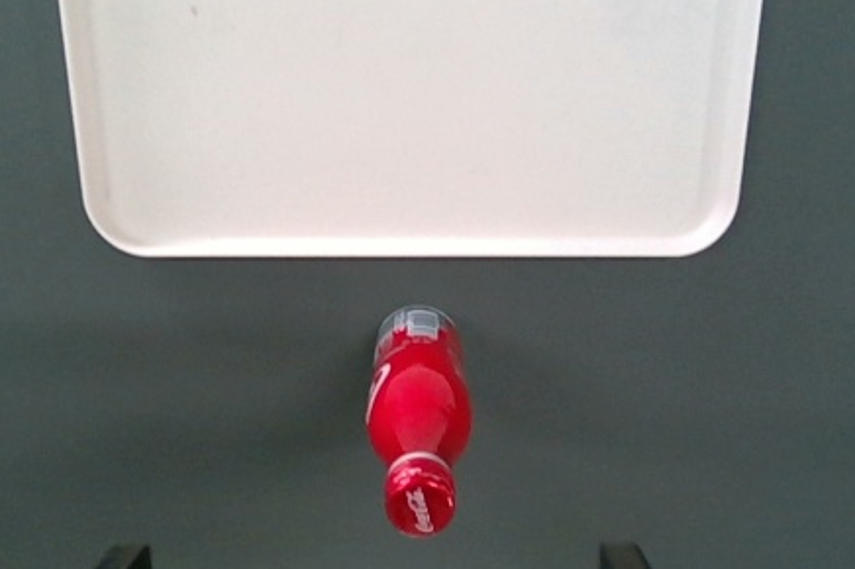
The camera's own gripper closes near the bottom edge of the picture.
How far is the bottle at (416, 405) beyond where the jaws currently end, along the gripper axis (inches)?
About 7.4 in.
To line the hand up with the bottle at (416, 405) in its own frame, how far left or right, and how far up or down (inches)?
Right: 0.4 in, then down: 0.8 in.
